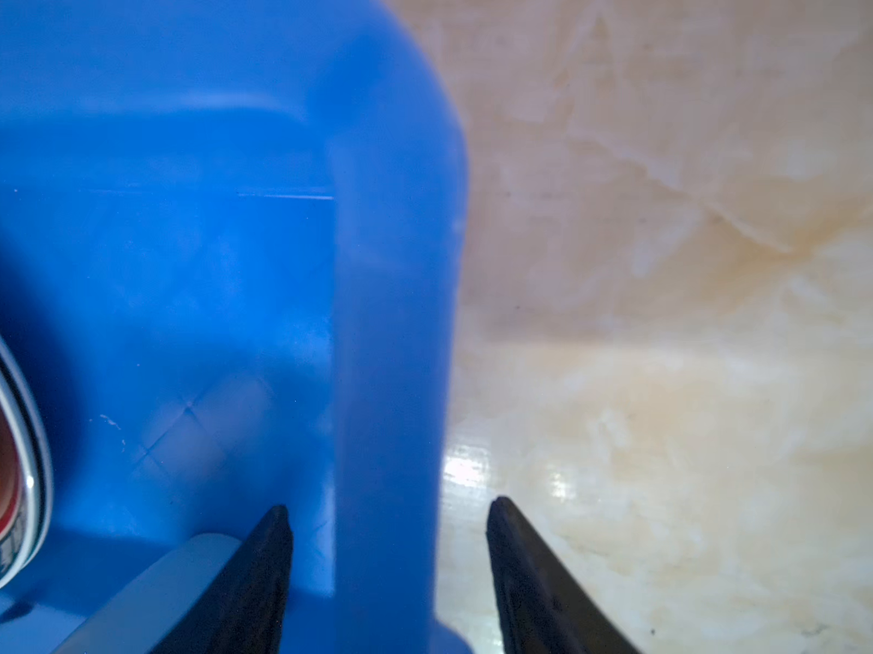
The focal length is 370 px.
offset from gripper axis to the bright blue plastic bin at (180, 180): Left by 7 cm, then up by 7 cm.
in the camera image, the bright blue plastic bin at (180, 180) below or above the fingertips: Above.
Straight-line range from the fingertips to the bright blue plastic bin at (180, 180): 13 cm.
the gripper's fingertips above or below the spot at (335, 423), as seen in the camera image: Below.
